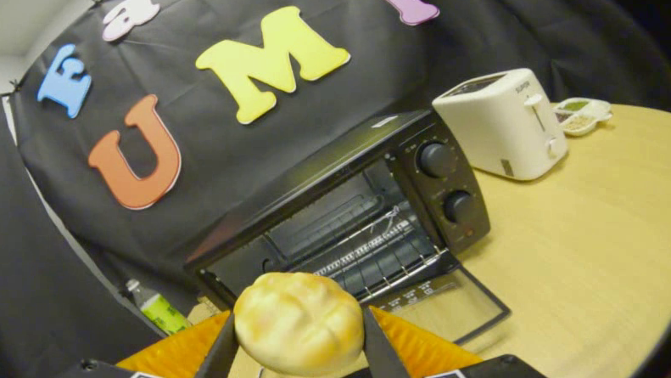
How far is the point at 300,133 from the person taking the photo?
2.130 ft

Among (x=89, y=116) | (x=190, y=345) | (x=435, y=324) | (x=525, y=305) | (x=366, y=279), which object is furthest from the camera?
(x=89, y=116)

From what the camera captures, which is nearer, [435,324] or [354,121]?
[435,324]

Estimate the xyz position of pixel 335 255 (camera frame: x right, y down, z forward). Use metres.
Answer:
(0.001, 0.110, 0.396)

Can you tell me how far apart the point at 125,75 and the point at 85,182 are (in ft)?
1.35

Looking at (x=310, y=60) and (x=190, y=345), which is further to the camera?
(x=310, y=60)

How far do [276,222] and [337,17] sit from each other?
0.71 m

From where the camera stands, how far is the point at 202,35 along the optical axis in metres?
0.64

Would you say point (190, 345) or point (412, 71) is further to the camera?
point (412, 71)

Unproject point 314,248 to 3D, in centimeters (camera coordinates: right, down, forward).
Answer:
(-3.4, 11.1, 44.4)

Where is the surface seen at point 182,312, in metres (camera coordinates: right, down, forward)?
(-0.460, 0.428, 0.676)

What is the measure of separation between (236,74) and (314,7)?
33.6 centimetres

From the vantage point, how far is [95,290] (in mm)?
552

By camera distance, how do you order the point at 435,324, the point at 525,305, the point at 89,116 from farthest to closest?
the point at 89,116
the point at 435,324
the point at 525,305

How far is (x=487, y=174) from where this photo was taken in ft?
1.52

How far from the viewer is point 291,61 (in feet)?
2.13

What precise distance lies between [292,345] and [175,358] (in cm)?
5.2

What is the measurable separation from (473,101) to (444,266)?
0.834 ft

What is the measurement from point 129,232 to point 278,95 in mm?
607

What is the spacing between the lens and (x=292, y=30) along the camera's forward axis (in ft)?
2.13

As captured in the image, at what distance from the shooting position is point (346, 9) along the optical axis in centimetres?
64.1

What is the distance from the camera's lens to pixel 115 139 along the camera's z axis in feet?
2.03

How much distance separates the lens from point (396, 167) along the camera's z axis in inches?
10.10
